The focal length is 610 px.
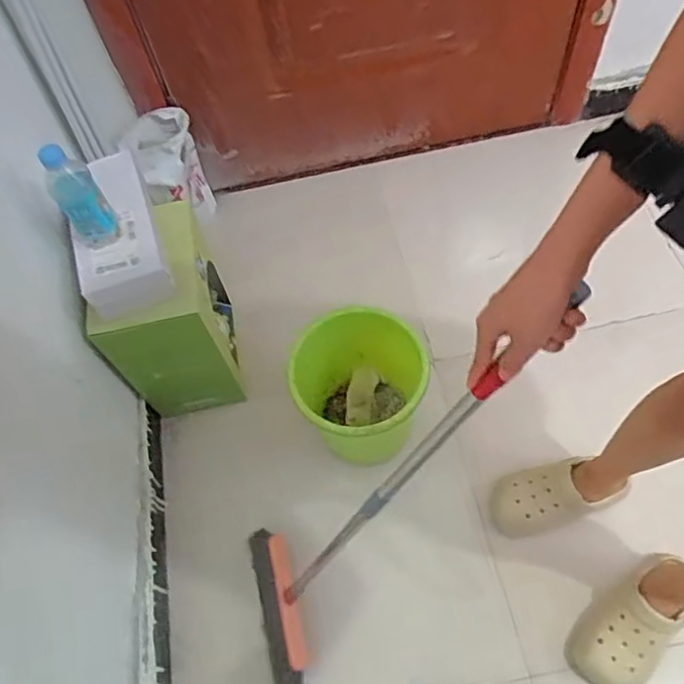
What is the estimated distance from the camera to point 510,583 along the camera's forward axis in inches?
42.42

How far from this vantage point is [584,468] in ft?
3.539

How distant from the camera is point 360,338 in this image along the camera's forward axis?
3.890 feet

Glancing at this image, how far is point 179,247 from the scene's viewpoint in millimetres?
1167

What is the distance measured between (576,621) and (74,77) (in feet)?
4.408

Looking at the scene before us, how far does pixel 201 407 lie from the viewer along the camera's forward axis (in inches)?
50.62

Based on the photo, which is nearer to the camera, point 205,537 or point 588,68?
point 205,537

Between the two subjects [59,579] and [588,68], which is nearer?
[59,579]

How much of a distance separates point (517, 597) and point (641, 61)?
128.9cm

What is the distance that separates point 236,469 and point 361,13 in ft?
3.176

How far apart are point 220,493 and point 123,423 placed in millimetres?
256

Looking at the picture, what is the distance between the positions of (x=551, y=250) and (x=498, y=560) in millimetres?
809

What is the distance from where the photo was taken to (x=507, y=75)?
1500 mm

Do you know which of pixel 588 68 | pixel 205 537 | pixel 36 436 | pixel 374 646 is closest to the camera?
pixel 36 436

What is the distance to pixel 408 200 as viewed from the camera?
62.92 inches

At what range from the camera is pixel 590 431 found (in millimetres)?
1280

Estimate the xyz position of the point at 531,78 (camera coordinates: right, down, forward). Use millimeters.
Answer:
(474, -661, 1526)

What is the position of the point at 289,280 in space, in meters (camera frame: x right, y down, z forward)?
(-0.130, -0.150, 1.500)

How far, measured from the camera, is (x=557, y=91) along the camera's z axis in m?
1.533

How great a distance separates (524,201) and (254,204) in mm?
687

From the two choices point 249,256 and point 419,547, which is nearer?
point 419,547

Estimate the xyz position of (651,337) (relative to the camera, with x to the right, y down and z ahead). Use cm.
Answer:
(65.6, -1.0, 129.2)

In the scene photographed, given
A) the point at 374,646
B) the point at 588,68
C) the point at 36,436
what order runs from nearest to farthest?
the point at 36,436 < the point at 374,646 < the point at 588,68
